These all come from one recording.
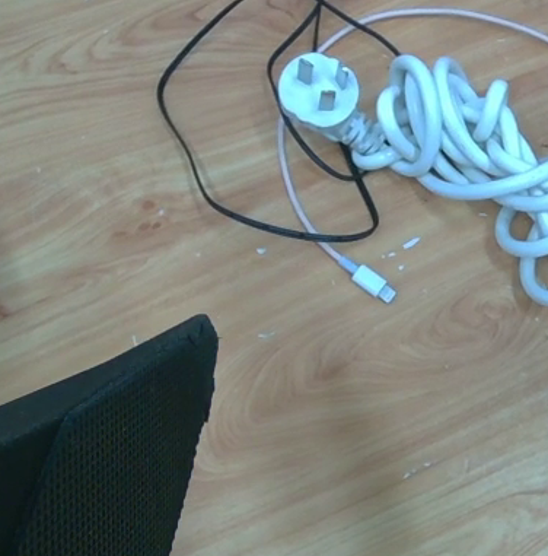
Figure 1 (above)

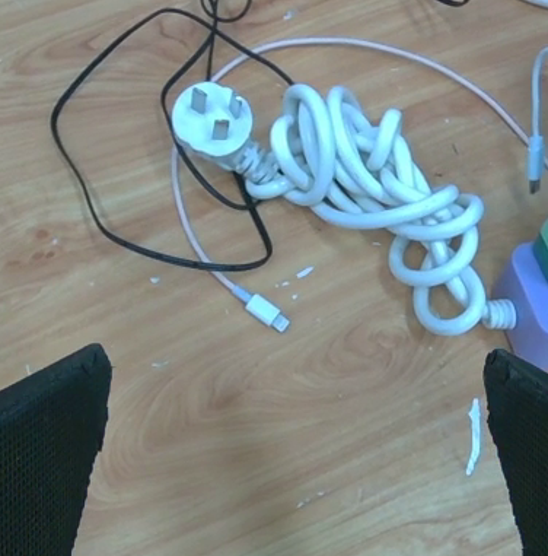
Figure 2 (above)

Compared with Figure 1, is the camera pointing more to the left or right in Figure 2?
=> right
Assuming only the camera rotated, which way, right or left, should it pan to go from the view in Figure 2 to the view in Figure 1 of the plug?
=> left
